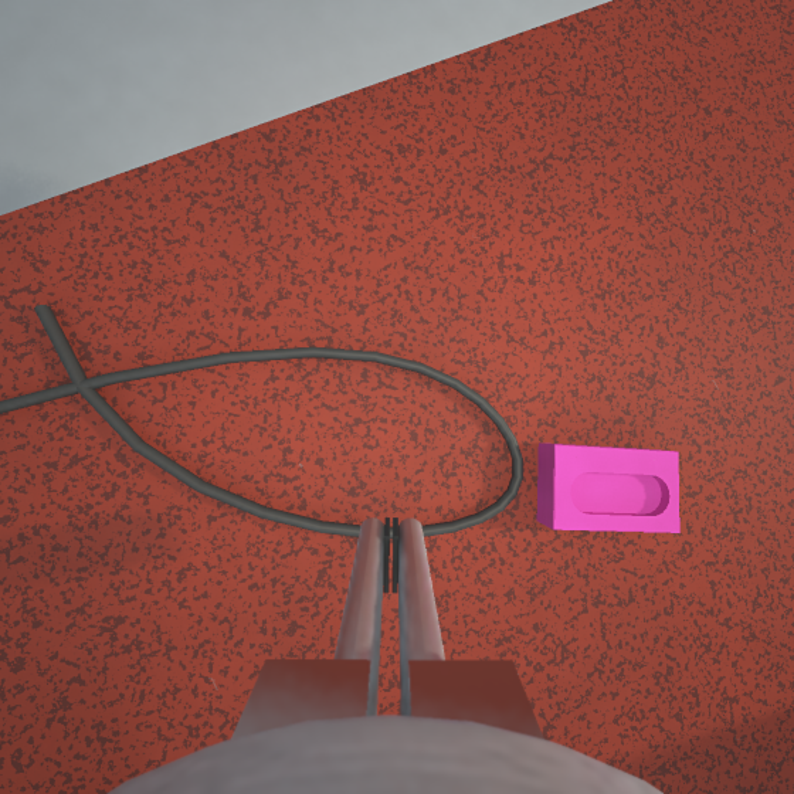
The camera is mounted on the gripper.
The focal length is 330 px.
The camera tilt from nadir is 8°.
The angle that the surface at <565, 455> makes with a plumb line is 90°.
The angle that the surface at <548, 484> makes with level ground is 88°.
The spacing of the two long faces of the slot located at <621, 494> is 21 mm.
